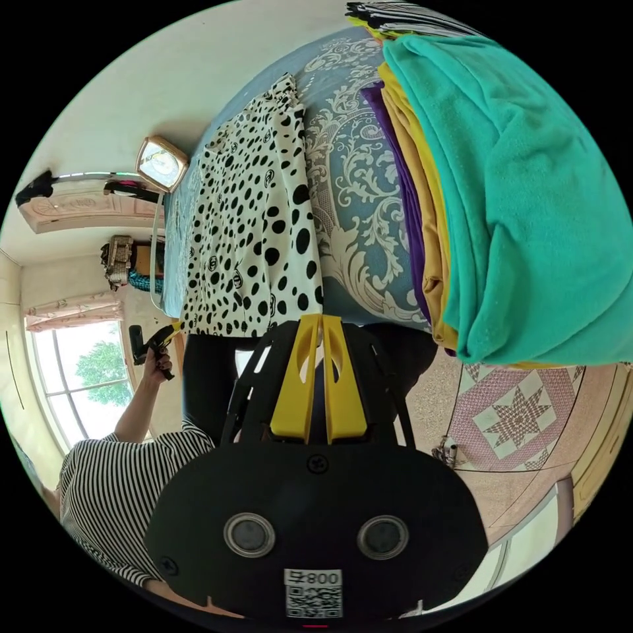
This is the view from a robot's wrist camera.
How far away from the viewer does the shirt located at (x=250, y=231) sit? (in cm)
34.4

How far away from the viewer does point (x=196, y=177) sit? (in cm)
63.7

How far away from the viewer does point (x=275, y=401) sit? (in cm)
6.8

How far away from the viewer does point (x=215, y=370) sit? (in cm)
55.5

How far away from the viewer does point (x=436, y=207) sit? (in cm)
13.0

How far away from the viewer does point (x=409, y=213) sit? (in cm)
16.6

